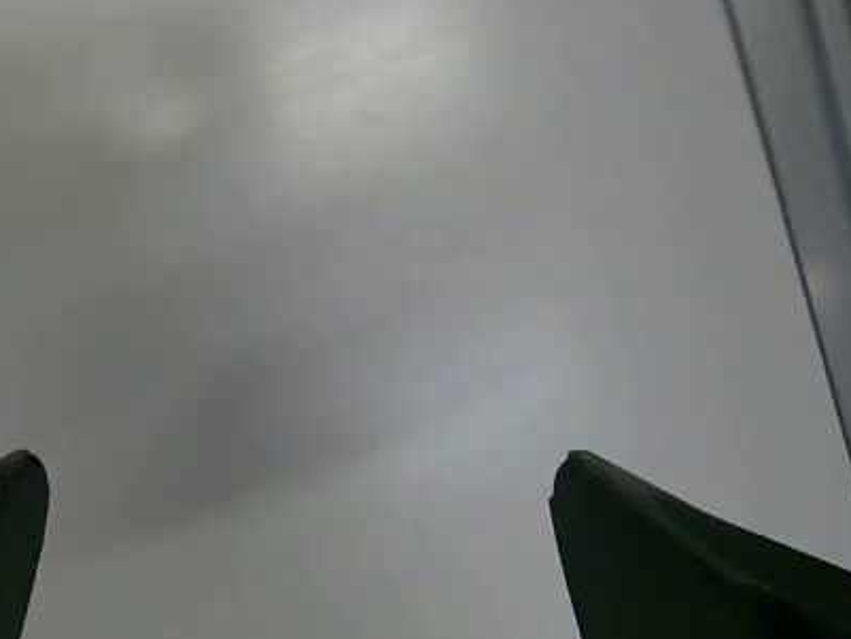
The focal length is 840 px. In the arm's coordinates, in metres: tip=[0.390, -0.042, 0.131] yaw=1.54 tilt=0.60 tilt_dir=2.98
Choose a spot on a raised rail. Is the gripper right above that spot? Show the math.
Raised rail: at (830, 183)
Going straight down, the gripper lands at: (265, 300)
Gap right in the image ≈ 0.211 m
Gap up in the image ≈ 0.037 m
Image right, in the arm's axes = (cos(yaw), sin(yaw)) = (cos(1.54), sin(1.54)) = (0.031, 1.000)
Image up, in the arm's axes = (-sin(yaw), cos(yaw)) = (-1.000, 0.031)
Move = gap right * image right + gap up * image up = 0.211 * (0.031, 1.000) + 0.037 * (-1.000, 0.031) = (-0.030, 0.212) m
Goal = tip + move = (0.390, -0.042) + (-0.030, 0.212) = (0.360, 0.170) m
Distance to move = sqrt((-0.030)^2 + 0.212^2) = 0.214 m
Lined up (within 0.02 m)? 0.214 >= 0.02, so no
